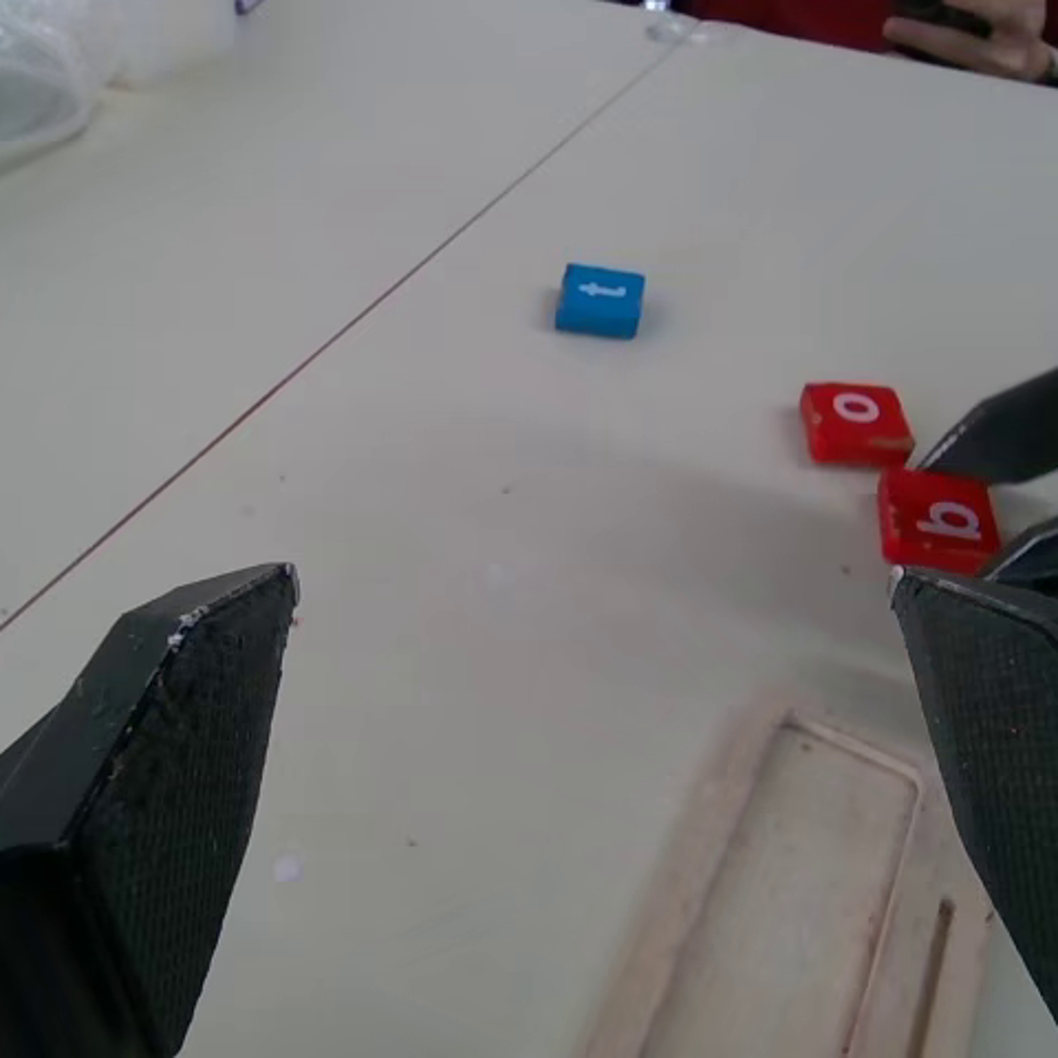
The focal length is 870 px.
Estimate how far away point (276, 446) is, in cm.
25.0
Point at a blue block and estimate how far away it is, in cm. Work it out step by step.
Location: (600, 303)
Endpoints: (564, 296), (640, 308)
Apparent span = √((640 − 564)² + (308 − 296)²) = 77 px
Physical span ≈ 2.6 cm
Depth = focal length × physical span ÷ apparent span = 870 × 2.6 ÷ 77 = 29.4 cm
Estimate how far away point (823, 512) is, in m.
0.245
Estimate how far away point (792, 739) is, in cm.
19.3
